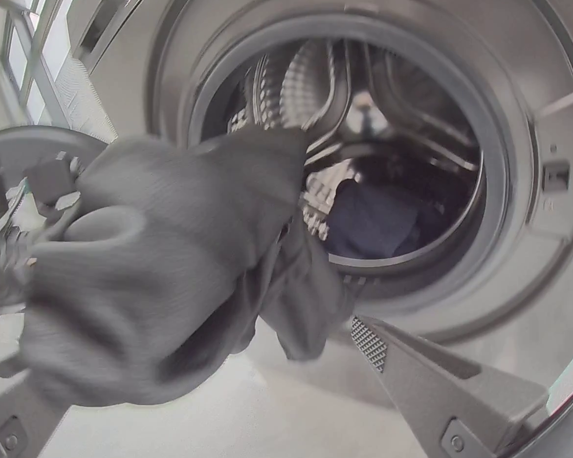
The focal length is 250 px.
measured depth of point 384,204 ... 37.6 cm
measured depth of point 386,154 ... 46.4 cm
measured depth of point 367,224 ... 38.2 cm
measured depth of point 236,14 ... 15.8 cm
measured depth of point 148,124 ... 27.1 cm
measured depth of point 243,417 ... 46.0 cm
